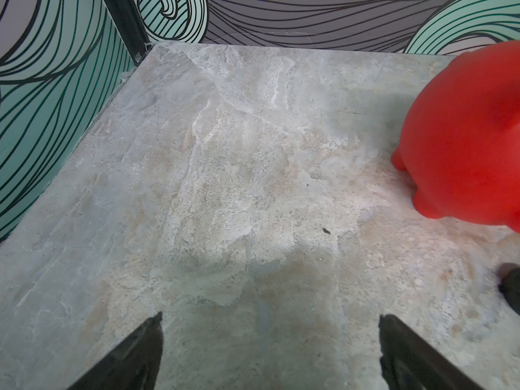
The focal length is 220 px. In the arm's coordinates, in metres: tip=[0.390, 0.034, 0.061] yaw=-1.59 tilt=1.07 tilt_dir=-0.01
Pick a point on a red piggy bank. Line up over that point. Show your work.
Red piggy bank: pixel (492, 149)
Where the gripper would land: (271, 333)
Gap right in the picture ≈ 0.123 m
Gap up in the picture ≈ 0.075 m
Picture right, in the arm's axes = (cos(yaw), sin(yaw)) = (cos(-1.59), sin(-1.59)) = (-0.019, -1.000)
Picture up, in the arm's axes = (-sin(yaw), cos(yaw)) = (1.000, -0.019)
Move = gap right × picture right + gap up × picture up = 0.123 × (-0.019, -1.000) + 0.075 × (1.000, -0.019) = (0.073, -0.124) m
Goal = tip + move = (0.390, 0.034) + (0.073, -0.124) = (0.463, -0.090) m
Distance to move = √(0.073² + (-0.124)²) = 0.144 m
Already lined up (within 0.02 m)? 0.144 ≥ 0.02, so no
